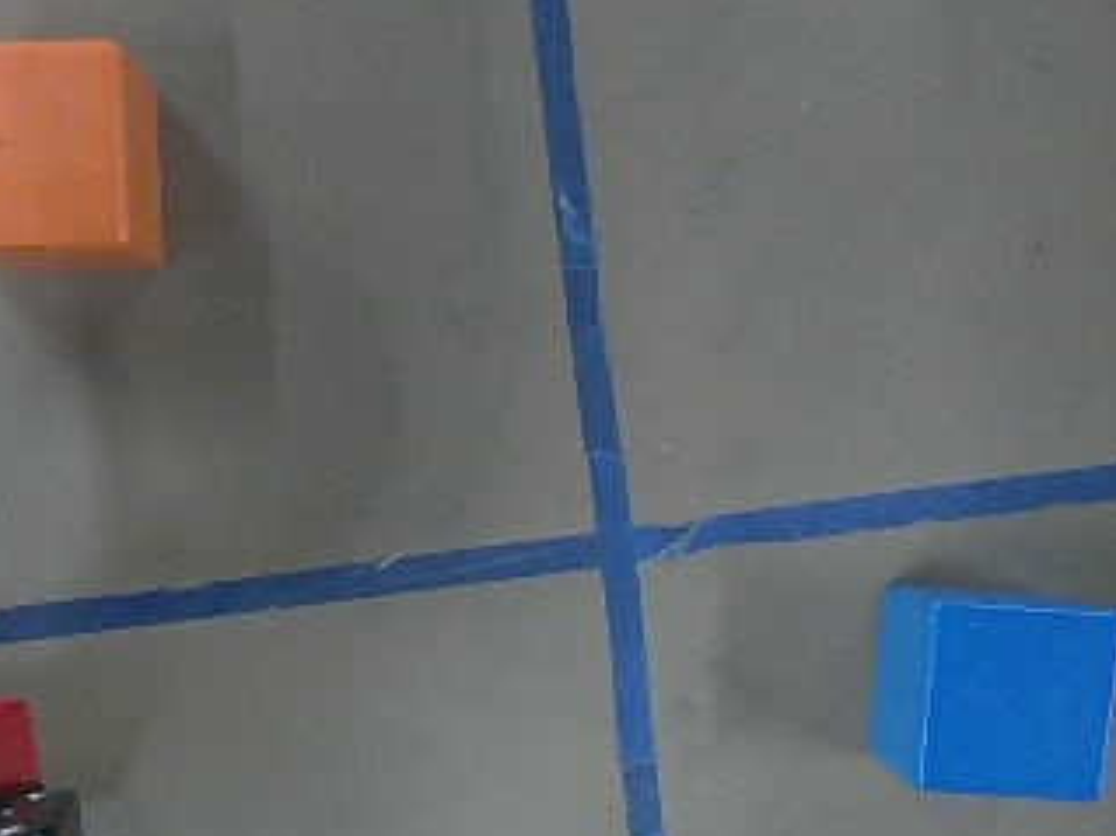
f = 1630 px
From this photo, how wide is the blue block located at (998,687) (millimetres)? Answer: 62
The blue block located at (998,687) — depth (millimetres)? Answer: 404
